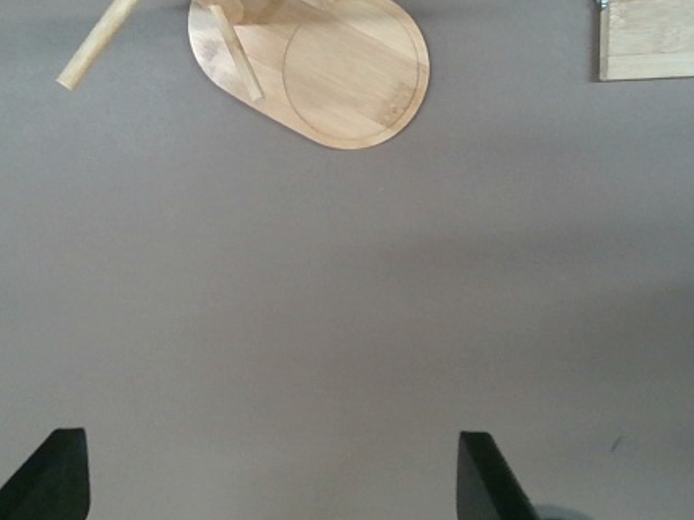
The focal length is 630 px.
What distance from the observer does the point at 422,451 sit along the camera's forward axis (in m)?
0.647

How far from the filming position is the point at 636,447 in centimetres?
65.6

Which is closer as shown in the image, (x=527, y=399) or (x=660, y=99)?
(x=660, y=99)

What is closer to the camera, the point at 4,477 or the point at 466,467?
the point at 466,467

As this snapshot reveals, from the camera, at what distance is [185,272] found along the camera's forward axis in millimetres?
592

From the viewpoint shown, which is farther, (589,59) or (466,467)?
(589,59)

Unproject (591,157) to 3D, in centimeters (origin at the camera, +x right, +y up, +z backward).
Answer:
(22.3, 9.4, -58.4)

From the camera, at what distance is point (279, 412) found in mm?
630

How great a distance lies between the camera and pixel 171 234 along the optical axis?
0.583 metres

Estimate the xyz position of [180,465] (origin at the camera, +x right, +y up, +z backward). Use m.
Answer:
(-0.170, -0.209, -0.640)

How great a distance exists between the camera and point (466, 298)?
2.004 ft

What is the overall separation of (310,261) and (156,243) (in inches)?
5.76

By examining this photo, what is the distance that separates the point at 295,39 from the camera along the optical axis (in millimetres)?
537

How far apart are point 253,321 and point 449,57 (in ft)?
1.001

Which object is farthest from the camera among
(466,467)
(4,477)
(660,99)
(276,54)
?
(4,477)

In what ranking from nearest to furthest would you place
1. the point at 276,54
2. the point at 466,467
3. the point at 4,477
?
the point at 466,467, the point at 276,54, the point at 4,477

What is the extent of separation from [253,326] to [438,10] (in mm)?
337

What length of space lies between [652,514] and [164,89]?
646 millimetres

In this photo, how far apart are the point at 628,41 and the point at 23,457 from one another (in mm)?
699

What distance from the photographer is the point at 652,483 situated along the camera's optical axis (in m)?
0.666

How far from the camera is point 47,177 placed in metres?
0.565

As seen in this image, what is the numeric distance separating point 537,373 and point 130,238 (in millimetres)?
415

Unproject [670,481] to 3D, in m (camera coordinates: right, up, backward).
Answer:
(0.329, -0.226, -0.667)
